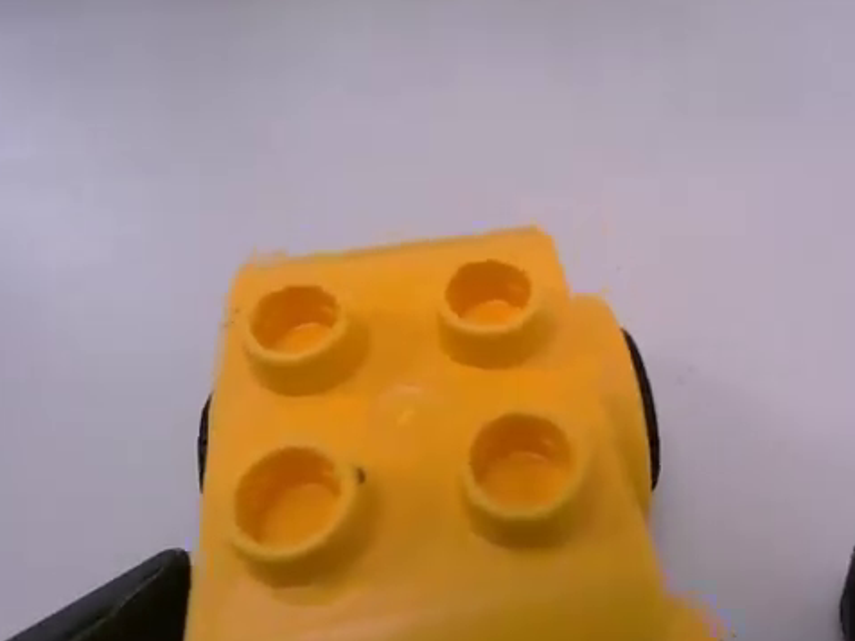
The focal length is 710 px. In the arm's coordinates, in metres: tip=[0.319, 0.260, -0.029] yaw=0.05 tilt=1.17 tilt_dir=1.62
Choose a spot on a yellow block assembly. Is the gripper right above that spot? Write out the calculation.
Yellow block assembly: at (430, 573)
Where the gripper would land: (522, 587)
Offset right in the image ≈ -0.008 m
Offset up in the image ≈ -0.013 m
Image right, in the arm's axes = (cos(yaw), sin(yaw)) = (cos(0.05), sin(0.05)) = (0.999, 0.050)
Image up, in the arm's axes = (-sin(yaw), cos(yaw)) = (-0.050, 0.999)
Move = offset right * image right + offset up * image up = -0.008 * (0.999, 0.050) + (-0.013) * (-0.050, 0.999) = (-0.007, -0.013) m
Target = tip + move = (0.319, 0.260) + (-0.007, -0.013) = (0.312, 0.247) m
Length of the move = sqrt((-0.007)^2 + (-0.013)^2) = 0.015 m
Lined up (within 0.02 m)? 0.015 < 0.02, so yes
